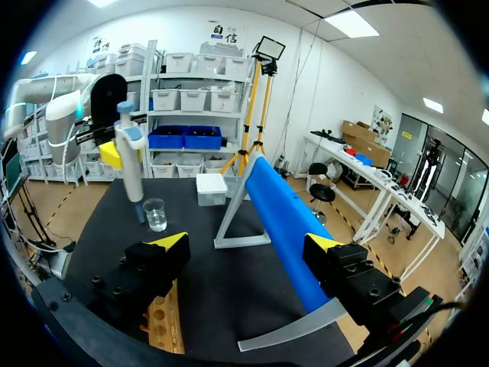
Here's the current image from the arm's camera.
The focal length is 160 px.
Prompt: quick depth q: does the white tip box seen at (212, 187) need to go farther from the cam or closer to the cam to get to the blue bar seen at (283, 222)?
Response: Closer.

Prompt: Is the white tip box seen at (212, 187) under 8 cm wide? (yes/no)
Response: No.

